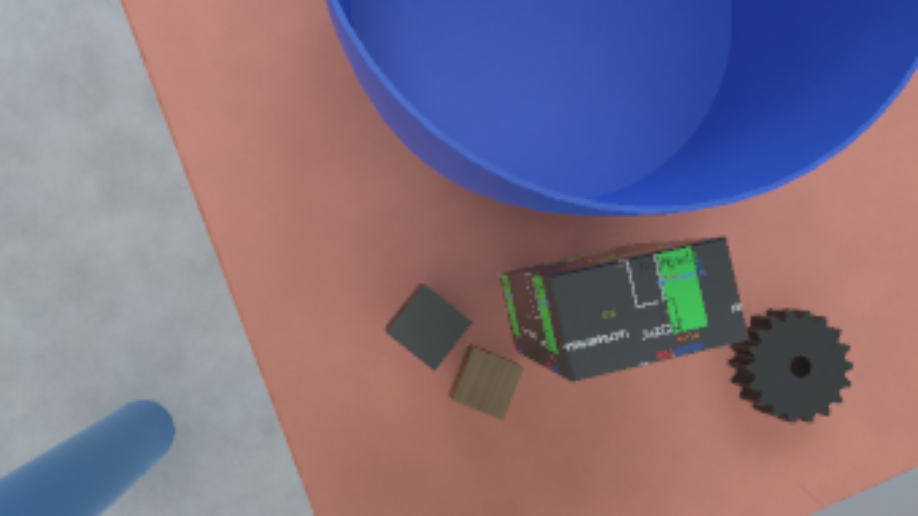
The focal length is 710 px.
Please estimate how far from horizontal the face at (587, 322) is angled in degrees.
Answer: 0
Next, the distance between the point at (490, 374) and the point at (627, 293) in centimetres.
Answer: 8.7
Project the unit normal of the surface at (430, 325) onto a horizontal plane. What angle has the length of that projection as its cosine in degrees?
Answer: 90
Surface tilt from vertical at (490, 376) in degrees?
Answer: 90
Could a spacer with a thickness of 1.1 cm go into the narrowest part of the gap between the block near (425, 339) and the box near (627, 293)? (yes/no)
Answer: Yes
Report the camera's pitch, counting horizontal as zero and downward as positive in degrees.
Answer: 82
